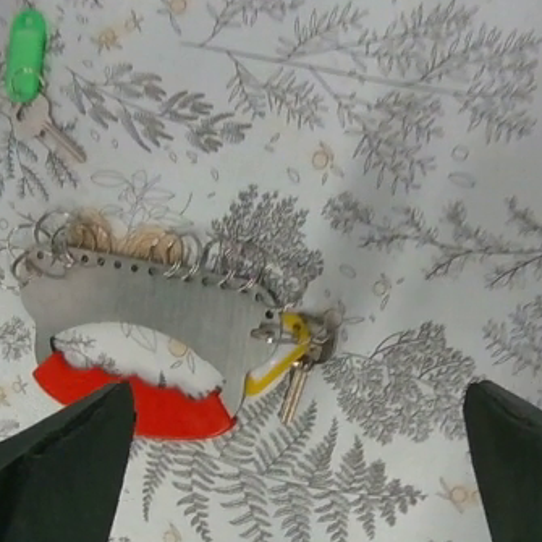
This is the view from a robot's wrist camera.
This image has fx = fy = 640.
If the green-headed key at (26, 47) had to be moved to sit on the centre marker, should it go right or left?
Options: right | left
=> right
If this image were mirrored left-to-right, would the green-headed key at (26, 47) then be to the right or left of the red tag at (170, 414)?
Options: right | left
=> right
If y increases upward from the bottom of the image, is the y of the green-headed key at (26, 47) minus the y of the red tag at (170, 414) negative or positive?
Options: positive | negative
=> positive
